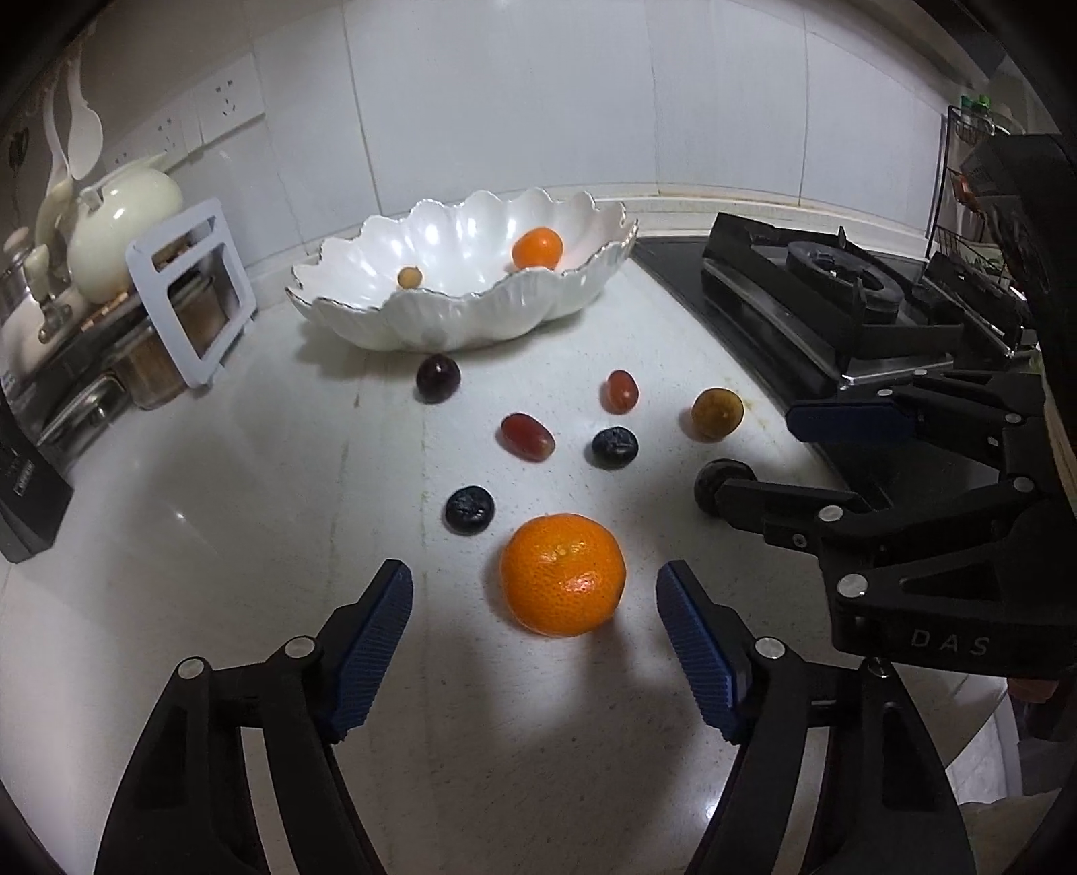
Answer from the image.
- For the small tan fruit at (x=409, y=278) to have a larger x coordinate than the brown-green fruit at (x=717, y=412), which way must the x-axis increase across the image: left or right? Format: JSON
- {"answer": "left"}
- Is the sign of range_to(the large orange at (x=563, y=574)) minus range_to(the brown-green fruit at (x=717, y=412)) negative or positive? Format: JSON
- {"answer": "negative"}
